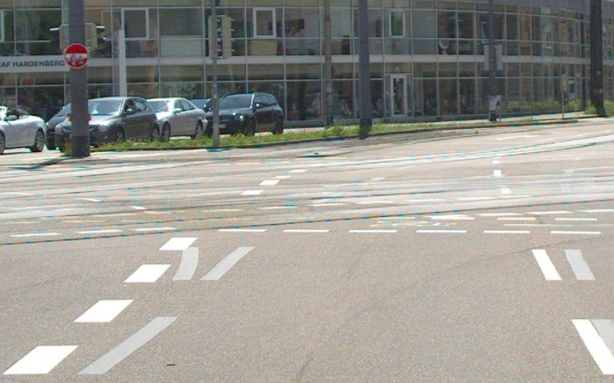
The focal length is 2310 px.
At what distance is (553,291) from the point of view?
17797 mm

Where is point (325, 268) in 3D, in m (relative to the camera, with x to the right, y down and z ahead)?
(0.15, 0.66, 19.67)

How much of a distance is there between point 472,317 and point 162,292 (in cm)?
299

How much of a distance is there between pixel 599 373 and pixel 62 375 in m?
3.03

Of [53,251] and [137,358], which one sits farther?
[53,251]

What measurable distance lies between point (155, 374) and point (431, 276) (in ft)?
20.8

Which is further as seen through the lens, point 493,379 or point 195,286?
point 195,286

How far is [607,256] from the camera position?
2094 cm

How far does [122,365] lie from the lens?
1366cm

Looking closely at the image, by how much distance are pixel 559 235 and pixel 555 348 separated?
30.3 ft

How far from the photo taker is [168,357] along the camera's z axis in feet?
45.3

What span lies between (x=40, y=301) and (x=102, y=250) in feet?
14.0

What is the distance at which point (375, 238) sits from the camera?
2294 centimetres

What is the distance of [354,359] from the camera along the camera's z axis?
13.6 meters

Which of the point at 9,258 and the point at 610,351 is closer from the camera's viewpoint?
the point at 610,351

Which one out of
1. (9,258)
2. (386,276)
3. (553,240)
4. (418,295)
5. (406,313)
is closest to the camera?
(406,313)

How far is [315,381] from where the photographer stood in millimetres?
12576

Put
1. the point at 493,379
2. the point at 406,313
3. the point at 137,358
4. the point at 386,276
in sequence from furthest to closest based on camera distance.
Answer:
1. the point at 386,276
2. the point at 406,313
3. the point at 137,358
4. the point at 493,379

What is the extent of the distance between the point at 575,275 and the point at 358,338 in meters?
4.80

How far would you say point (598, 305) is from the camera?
16.8 meters

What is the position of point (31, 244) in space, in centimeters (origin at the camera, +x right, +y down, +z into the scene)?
(-266, 50, 2243)

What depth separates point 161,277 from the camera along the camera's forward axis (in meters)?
19.0

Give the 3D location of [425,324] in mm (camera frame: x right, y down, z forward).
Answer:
(795, 886, 15504)
